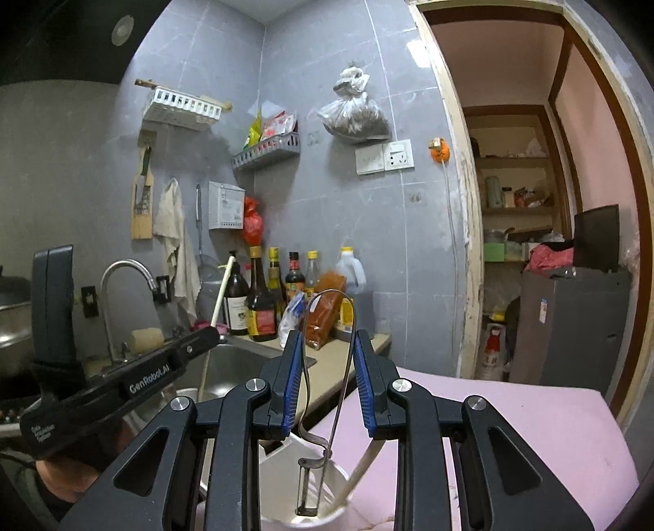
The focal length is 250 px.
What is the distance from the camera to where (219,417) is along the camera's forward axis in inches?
2.66

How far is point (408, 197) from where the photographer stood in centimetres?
62.6

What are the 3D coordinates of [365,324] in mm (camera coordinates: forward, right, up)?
(657, 110, -137)

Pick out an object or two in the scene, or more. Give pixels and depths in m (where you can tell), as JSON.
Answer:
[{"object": "white utensil cup", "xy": [278, 481], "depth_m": 0.135}, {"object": "bent-wire metal peeler", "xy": [327, 409]}]

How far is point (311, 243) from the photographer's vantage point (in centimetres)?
81.3

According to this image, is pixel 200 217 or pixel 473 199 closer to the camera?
pixel 473 199

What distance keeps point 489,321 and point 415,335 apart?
121.5cm

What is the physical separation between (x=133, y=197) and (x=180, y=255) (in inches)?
9.23

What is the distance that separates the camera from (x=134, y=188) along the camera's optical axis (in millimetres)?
545

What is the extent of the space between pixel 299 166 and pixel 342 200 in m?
0.219

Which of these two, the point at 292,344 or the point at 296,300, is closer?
the point at 292,344

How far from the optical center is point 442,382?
0.381 metres

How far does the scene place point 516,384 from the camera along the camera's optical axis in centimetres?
30.9

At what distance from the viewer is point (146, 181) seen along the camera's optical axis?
569 mm

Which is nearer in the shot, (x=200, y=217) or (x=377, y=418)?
(x=377, y=418)

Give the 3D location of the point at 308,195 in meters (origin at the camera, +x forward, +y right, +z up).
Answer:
(0.804, -0.052, 0.254)

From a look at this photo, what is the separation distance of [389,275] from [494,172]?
5.238 ft

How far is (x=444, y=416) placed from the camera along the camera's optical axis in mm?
66
